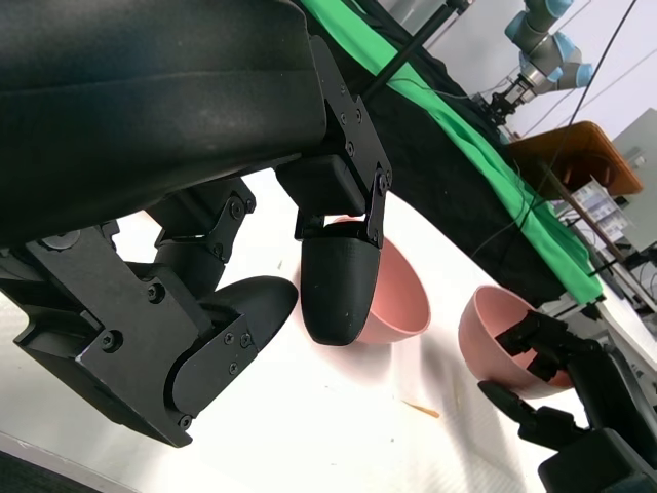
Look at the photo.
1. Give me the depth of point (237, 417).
9 inches
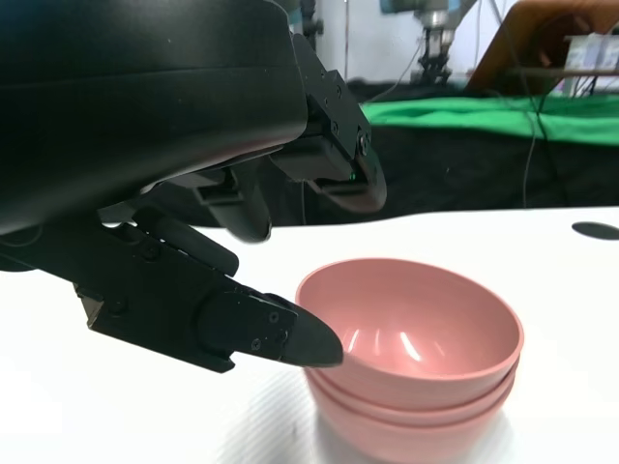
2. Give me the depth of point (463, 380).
6 inches
